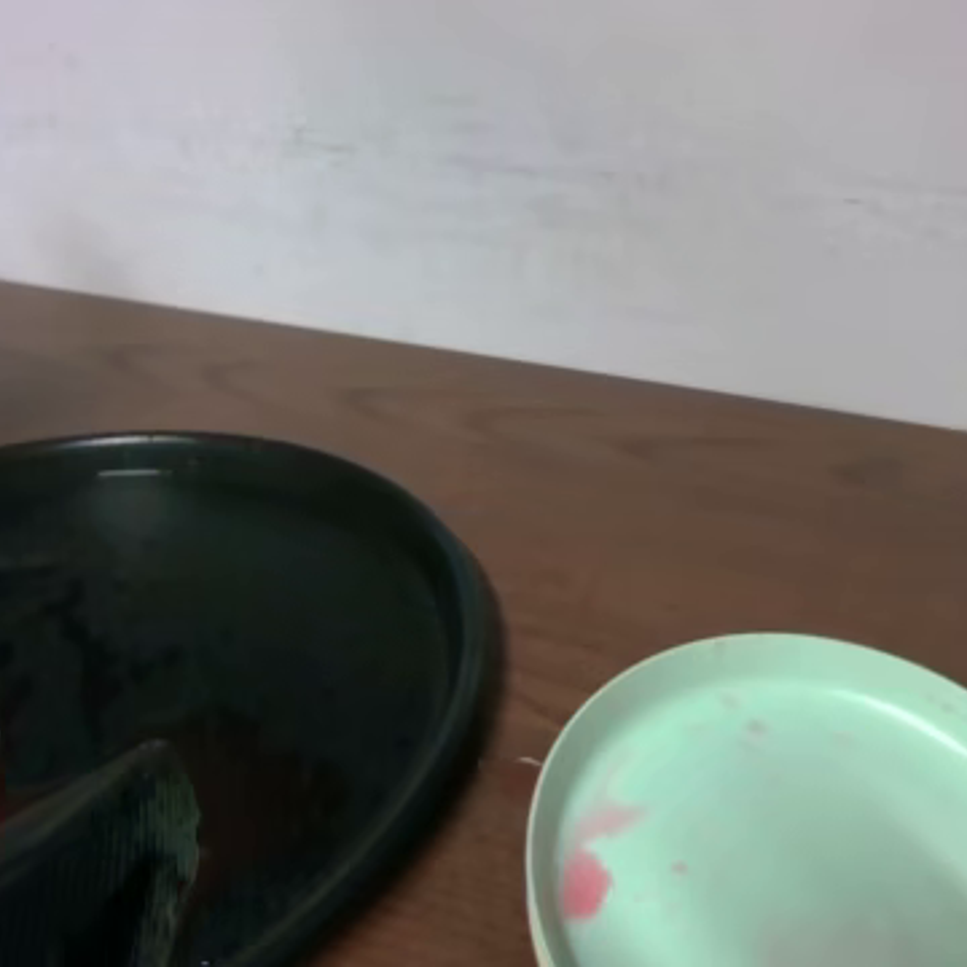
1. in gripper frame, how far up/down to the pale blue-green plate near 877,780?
15.1 cm down
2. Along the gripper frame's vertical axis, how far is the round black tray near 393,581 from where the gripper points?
14.1 cm down
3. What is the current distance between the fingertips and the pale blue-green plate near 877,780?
24.2 cm
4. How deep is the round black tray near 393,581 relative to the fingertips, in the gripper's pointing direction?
27.9 cm
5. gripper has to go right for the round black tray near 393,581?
no
